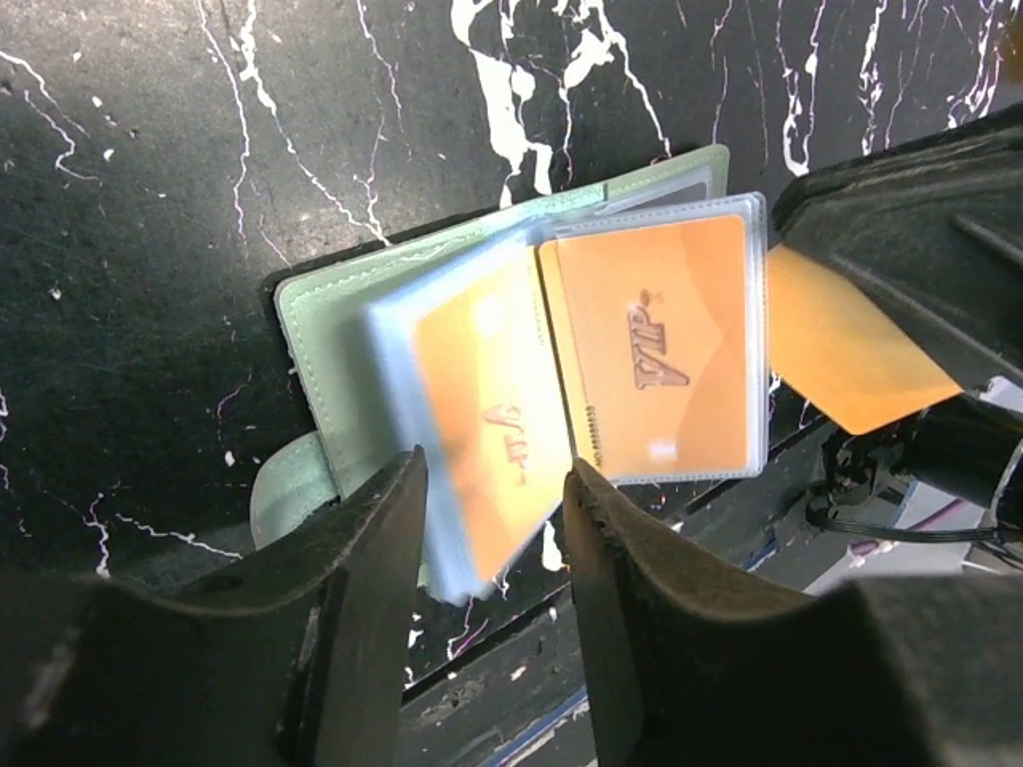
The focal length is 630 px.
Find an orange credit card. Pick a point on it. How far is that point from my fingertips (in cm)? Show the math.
Where the fingertips would meet: at (492, 467), depth ≈ 14.9 cm
Orange credit card: at (644, 302), depth ≈ 17.3 cm
Ahead = object depth - fingertip depth = 17.3 - 14.9 = 2.4 cm
Right of the fingertips ≈ 4.2 cm
Down from the fingertips ≈ -4.2 cm
Total distance = √(ahead² + right² + down²) = √(2.4² + 4.2² + (-4.2)²) = 6.4 cm
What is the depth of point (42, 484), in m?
0.133
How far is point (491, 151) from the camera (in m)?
0.168
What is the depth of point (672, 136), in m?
0.204
